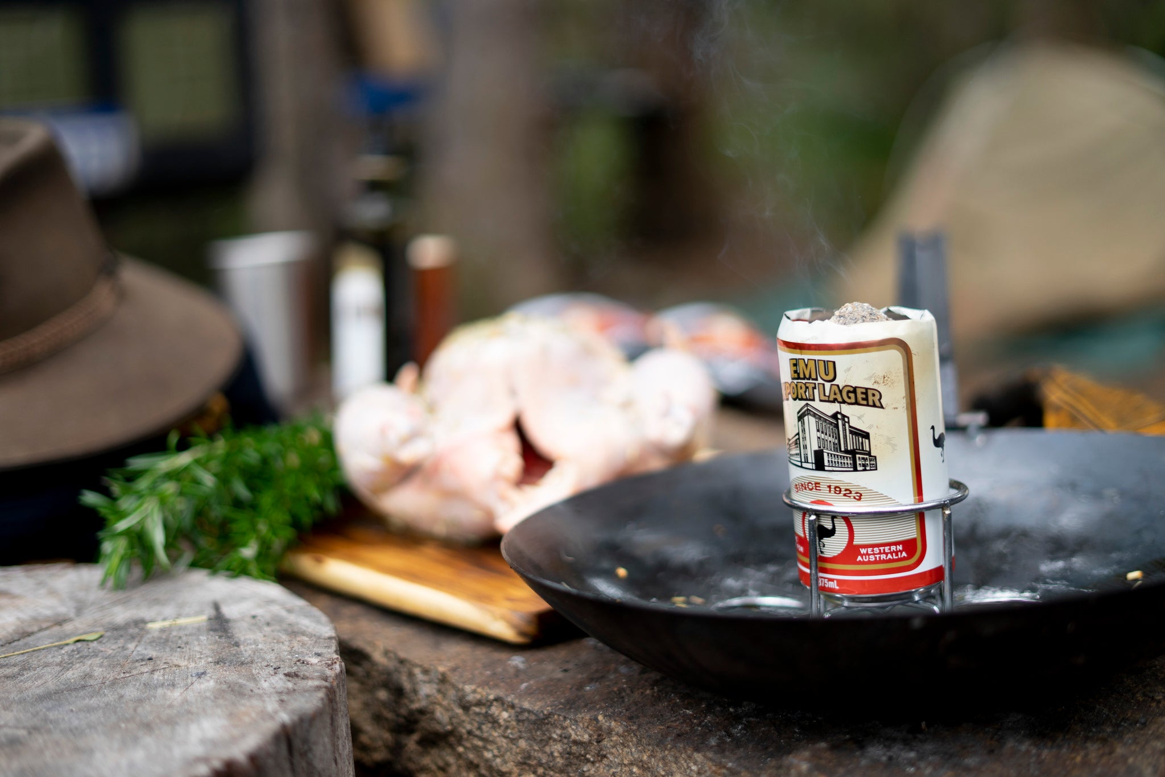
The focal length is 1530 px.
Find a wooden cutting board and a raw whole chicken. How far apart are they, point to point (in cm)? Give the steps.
Wooden cutting board: at (423, 578), depth ≈ 87.5 cm
Raw whole chicken: at (516, 425), depth ≈ 92.3 cm
Offset in the image plane ≈ 10.0 cm
Depth offset = 92.3 - 87.5 = 4.8 cm
Total distance = √(offset in the image plane² + depth offset²) = √(10.0² + 4.8²) = 11.1 cm
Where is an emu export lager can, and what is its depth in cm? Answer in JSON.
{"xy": [866, 447], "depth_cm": 68.4}
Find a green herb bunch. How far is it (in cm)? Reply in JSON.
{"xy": [219, 500], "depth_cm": 89.1}
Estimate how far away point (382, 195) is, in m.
1.376
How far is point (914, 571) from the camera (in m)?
0.695
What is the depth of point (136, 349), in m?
0.935
